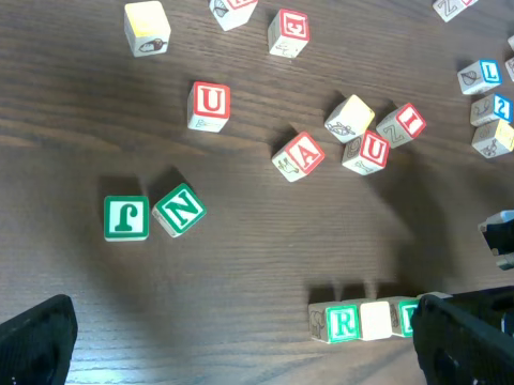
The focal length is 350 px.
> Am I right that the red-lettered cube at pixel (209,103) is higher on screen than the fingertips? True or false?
true
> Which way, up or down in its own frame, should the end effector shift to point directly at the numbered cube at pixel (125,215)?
down
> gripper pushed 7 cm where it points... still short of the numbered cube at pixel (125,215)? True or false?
true
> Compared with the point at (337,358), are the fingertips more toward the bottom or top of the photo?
top
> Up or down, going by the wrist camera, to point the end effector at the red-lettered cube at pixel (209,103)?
up
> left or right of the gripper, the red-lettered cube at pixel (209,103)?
left
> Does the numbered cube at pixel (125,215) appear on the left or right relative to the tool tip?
left
